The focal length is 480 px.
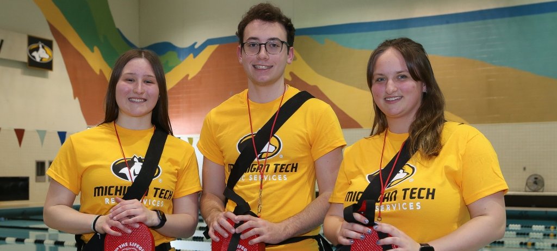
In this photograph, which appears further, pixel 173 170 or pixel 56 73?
pixel 56 73

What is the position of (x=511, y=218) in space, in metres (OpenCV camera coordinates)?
(4.22, 1.69, 8.62)

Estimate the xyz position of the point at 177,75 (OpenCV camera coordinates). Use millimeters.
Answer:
(-2552, -1245, 11953)

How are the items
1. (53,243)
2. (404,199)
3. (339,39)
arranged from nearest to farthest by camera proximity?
1. (404,199)
2. (53,243)
3. (339,39)

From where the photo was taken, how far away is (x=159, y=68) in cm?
213

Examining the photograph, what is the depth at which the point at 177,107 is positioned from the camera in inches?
466

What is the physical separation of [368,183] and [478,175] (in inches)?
14.7

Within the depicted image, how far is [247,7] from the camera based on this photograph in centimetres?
1104

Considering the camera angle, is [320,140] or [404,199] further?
[320,140]

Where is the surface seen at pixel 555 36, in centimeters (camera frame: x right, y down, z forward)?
(501, -160, 859)

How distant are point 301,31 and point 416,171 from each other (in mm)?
9249

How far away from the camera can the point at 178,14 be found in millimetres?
12062

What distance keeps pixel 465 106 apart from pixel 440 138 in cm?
802

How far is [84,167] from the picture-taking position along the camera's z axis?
6.36ft

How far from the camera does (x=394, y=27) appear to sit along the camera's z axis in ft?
32.1

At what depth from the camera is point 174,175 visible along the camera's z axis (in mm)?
2062

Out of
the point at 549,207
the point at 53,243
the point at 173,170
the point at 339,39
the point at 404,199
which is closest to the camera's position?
the point at 404,199

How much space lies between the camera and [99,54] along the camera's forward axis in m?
11.3

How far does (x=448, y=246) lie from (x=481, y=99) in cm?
826

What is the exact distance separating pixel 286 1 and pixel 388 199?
963 cm

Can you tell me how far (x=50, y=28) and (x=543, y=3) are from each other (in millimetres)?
9885

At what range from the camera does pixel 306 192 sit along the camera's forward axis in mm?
2133

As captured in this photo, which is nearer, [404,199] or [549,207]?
[404,199]
